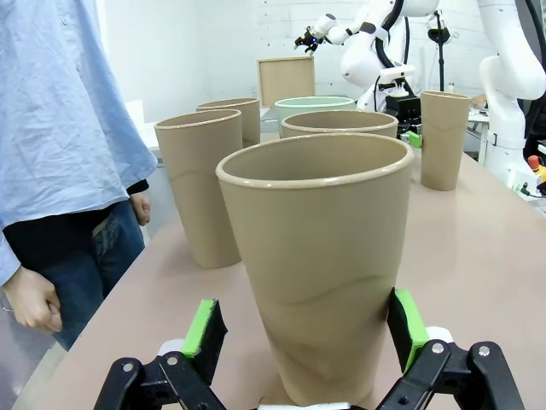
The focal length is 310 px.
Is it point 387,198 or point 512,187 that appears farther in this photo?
point 512,187

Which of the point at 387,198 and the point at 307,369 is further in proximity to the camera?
the point at 307,369

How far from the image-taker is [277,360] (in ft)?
0.500

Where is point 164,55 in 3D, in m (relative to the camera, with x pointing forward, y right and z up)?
(2.248, -0.912, 1.289)

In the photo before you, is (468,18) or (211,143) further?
(468,18)

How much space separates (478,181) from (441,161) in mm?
125

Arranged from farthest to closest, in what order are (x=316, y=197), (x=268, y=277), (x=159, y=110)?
(x=159, y=110) → (x=268, y=277) → (x=316, y=197)

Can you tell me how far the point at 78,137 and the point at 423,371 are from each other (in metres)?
0.485

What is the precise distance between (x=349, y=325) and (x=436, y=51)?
120.68 inches

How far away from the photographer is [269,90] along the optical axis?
2185mm

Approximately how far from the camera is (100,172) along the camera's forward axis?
1.379 feet

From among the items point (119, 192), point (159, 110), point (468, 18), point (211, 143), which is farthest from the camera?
point (468, 18)

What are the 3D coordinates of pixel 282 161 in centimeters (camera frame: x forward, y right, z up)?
(14.9, 0.4, 2.3)

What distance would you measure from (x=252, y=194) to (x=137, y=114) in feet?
4.764

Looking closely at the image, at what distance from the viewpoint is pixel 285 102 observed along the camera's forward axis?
0.367 m

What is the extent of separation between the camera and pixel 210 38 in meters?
3.187

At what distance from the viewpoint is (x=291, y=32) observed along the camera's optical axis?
127.74 inches

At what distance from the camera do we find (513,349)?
7.30 inches

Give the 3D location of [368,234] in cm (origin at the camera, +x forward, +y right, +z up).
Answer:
(9.6, 3.0, -0.8)

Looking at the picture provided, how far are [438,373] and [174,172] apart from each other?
25.8 centimetres

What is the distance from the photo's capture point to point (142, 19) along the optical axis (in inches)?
72.99

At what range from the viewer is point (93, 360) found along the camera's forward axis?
22.1 centimetres

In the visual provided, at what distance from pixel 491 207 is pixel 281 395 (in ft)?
1.367
